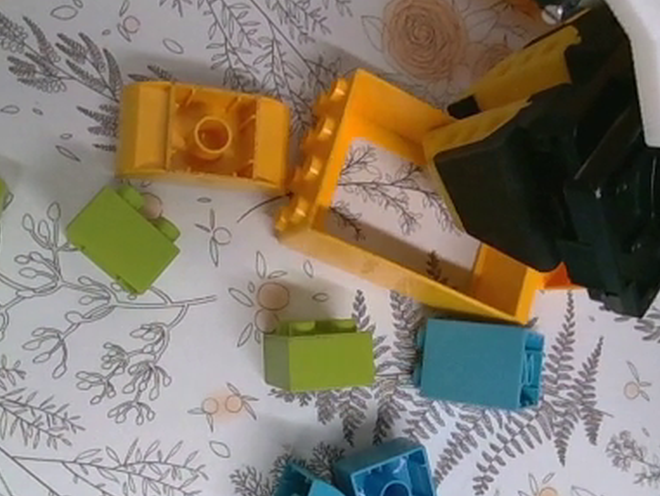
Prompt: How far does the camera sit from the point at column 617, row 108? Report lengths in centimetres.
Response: Its depth is about 20.2 centimetres.

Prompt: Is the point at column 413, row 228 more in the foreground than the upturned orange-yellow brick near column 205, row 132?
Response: Nope

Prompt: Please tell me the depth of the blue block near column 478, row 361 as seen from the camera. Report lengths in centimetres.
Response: That's 26.2 centimetres.

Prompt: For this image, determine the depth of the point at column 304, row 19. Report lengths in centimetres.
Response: Depth: 27.6 centimetres.

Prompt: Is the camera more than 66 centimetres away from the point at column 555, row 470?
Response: Nope

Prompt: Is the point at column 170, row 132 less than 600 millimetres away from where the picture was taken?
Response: Yep

